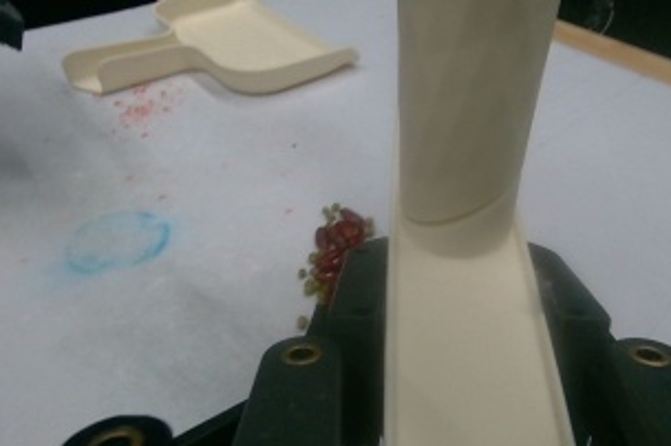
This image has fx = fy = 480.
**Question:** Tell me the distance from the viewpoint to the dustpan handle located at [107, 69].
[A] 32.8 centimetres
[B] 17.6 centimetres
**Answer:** [A] 32.8 centimetres

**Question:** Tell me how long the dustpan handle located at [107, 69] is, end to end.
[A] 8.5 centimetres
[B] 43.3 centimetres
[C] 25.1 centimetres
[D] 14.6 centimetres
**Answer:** [A] 8.5 centimetres

